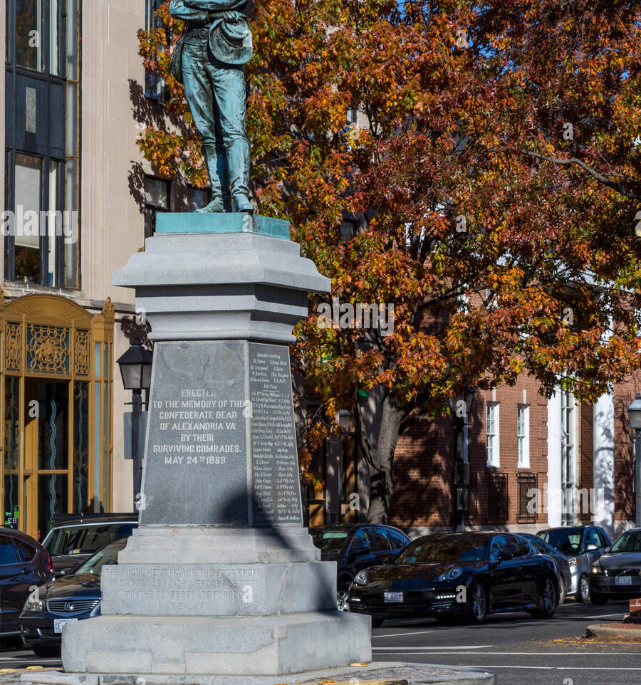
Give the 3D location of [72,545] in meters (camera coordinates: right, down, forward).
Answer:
(-3.78, 3.09, 24.43)

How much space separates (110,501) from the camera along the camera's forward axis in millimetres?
30675

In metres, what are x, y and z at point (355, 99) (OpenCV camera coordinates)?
(0.62, -4.28, 28.11)

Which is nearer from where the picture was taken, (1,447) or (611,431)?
(1,447)

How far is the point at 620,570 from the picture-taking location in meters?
30.8

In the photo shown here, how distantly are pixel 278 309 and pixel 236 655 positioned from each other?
9.69ft

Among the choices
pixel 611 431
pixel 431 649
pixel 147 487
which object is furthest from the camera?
pixel 611 431

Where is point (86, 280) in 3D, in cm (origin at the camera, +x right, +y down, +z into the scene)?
(-443, -118, 3041)

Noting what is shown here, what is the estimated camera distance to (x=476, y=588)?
25.1 meters

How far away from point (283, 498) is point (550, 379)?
14.9 meters

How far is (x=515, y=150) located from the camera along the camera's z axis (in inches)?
973

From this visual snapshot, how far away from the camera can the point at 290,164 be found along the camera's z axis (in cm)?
2844

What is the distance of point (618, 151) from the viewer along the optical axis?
23.8 m

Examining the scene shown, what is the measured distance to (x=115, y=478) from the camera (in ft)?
101

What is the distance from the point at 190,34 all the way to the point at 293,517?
429cm

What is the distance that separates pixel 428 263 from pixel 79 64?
7.67 m

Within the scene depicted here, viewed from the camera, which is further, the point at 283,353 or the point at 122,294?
the point at 122,294

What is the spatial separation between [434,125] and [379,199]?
1.88 meters

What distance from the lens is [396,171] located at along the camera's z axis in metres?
26.5

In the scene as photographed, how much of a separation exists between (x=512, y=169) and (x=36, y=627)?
1078cm

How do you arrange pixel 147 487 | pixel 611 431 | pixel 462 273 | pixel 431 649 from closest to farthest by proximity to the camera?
pixel 147 487
pixel 431 649
pixel 462 273
pixel 611 431

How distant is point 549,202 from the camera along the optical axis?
24674mm

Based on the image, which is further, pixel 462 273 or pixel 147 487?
pixel 462 273
